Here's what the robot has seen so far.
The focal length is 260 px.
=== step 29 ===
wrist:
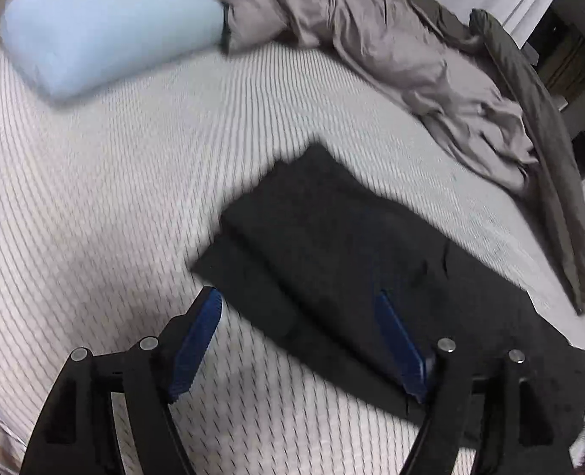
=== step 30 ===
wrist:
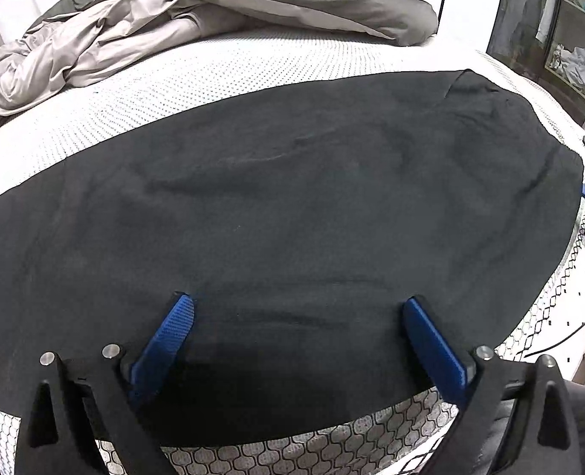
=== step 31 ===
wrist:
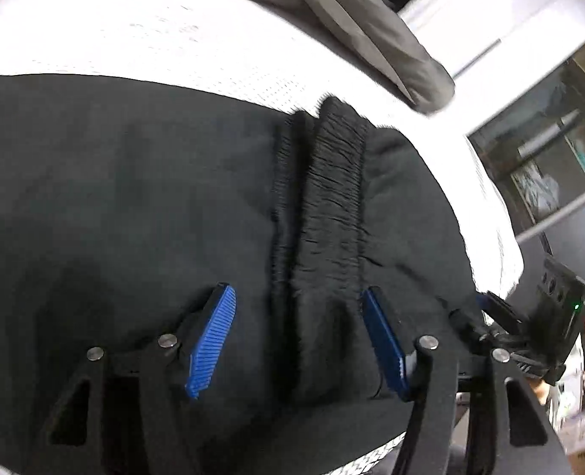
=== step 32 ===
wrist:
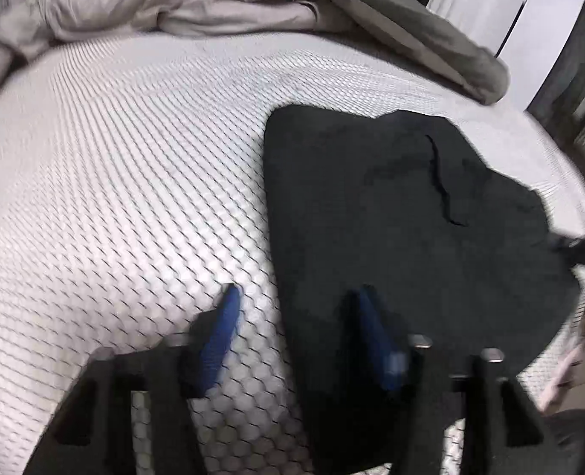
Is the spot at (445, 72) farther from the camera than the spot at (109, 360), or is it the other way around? The spot at (445, 72).
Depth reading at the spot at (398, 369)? 66 mm.
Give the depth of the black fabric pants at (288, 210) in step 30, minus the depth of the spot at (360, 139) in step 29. -242 mm.
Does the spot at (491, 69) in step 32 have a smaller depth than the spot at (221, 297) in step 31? No.
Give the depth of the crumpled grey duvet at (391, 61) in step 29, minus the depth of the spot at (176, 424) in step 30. 400 mm.
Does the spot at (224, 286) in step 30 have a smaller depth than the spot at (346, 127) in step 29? Yes.
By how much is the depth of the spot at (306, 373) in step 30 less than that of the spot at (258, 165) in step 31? 59 mm.
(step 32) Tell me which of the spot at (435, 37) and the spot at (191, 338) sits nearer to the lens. The spot at (191, 338).
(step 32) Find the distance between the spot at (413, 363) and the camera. 67 mm.
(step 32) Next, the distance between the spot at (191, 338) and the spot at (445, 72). 787 mm.
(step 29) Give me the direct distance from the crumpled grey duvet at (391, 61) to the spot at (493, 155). 334 mm.
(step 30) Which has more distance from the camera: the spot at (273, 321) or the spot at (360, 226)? The spot at (360, 226).
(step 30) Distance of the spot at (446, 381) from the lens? 68 mm.
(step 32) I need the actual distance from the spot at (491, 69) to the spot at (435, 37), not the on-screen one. 218 mm.
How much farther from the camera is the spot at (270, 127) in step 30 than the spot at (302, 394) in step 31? 92 mm.
